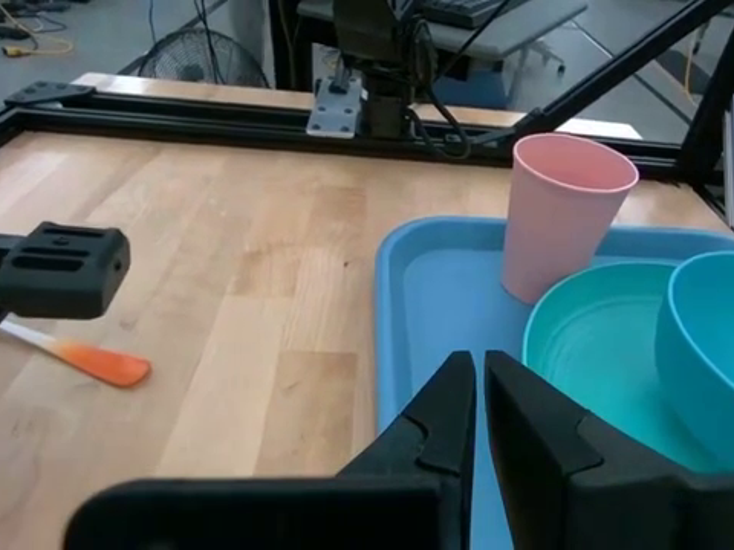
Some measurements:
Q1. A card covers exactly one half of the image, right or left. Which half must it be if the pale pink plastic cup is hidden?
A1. right

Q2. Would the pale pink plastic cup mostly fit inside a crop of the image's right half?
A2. yes

